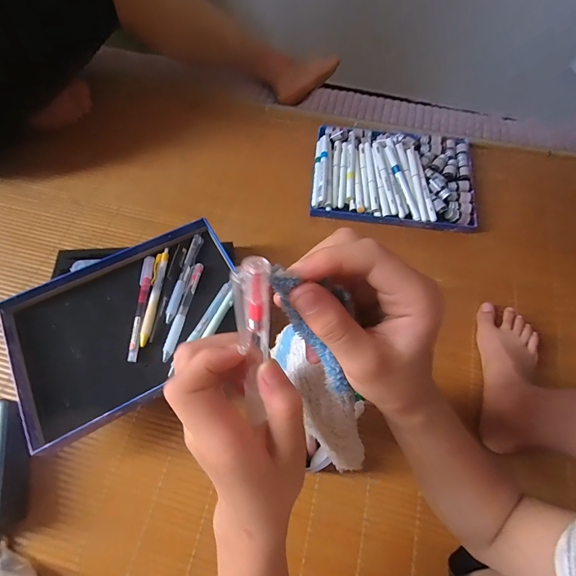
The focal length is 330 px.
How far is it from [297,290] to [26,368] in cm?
39.9

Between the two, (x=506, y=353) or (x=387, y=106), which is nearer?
(x=506, y=353)

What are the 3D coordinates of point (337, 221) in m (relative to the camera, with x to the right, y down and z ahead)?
(0.084, -0.113, 0.564)

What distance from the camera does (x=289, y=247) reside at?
1.820ft

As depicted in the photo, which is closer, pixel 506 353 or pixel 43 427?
pixel 43 427

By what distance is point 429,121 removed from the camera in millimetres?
672

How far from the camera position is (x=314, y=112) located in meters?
0.669

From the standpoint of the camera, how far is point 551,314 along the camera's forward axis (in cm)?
49.1

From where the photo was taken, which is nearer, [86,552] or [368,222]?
[86,552]

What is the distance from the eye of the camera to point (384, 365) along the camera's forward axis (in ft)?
0.465

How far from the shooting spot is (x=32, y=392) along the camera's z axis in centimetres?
37.1

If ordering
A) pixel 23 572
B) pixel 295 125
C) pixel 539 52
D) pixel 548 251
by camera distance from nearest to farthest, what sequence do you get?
pixel 23 572 < pixel 548 251 < pixel 295 125 < pixel 539 52

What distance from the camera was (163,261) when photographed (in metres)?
0.451

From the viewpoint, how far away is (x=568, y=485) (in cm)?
38.9

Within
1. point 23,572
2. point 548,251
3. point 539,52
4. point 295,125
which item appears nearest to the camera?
point 23,572

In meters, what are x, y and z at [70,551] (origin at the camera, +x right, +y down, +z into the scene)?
(-0.237, 0.287, 0.362)

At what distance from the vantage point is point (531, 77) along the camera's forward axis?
998mm

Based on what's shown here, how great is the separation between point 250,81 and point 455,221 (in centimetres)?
51.8

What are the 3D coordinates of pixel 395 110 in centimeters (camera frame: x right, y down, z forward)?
(22.1, -36.1, 68.6)

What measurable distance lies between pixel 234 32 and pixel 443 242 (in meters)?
0.581

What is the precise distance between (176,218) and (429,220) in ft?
1.374

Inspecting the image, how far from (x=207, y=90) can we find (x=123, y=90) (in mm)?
164

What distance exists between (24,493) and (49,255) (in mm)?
326
